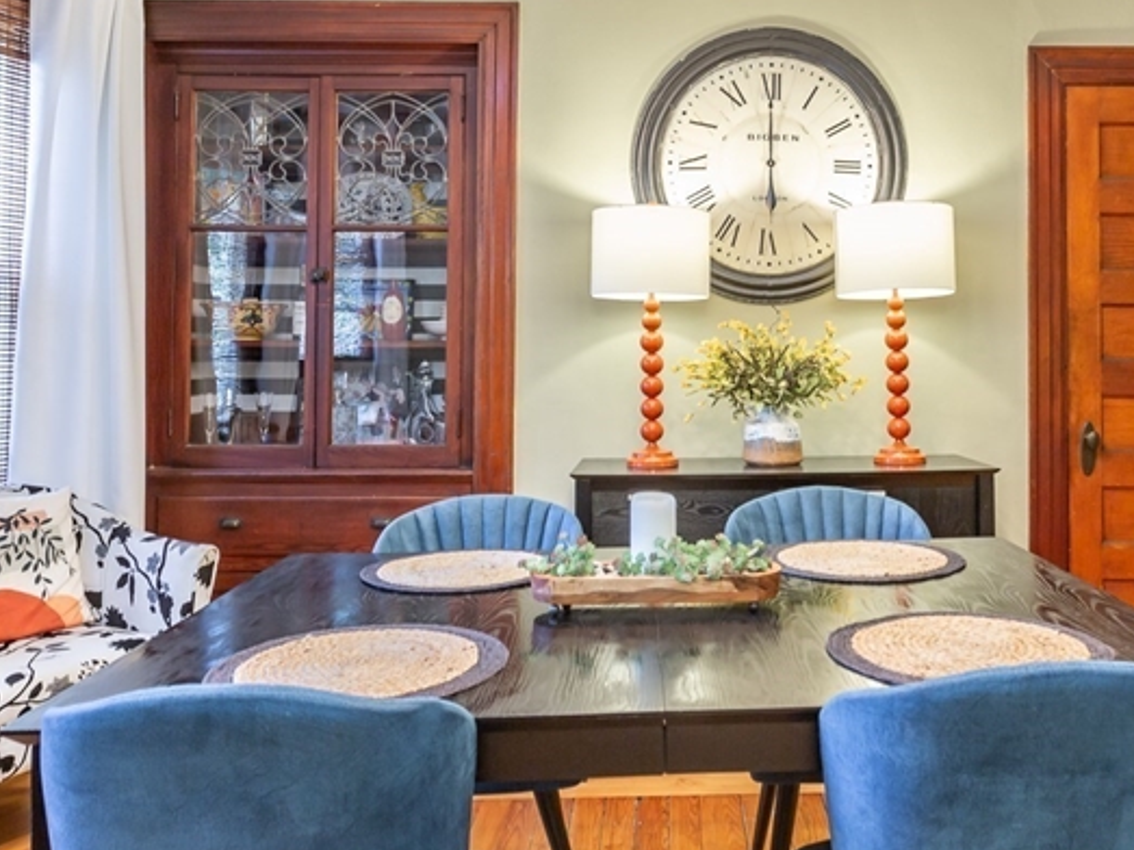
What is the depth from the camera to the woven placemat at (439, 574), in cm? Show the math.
Edges: (360, 578), (529, 568)
True size across the line of sight ≈ 31.3 cm
Size in pixels = √((529 - 360)² + (578 - 568)²) = 169 px
Focal length ≈ 1070 px
Depth = focal length × true size / size in pixels = 1070 × 31.3 / 169 = 198.2 cm
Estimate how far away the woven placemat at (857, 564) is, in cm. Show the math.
Edges: (774, 562), (964, 562)
True size across the line of sight ≈ 36.5 cm
Size in pixels = 964 - 774 = 190 px
Depth = focal length × true size / size in pixels = 1070 × 36.5 / 190 = 205.6 cm
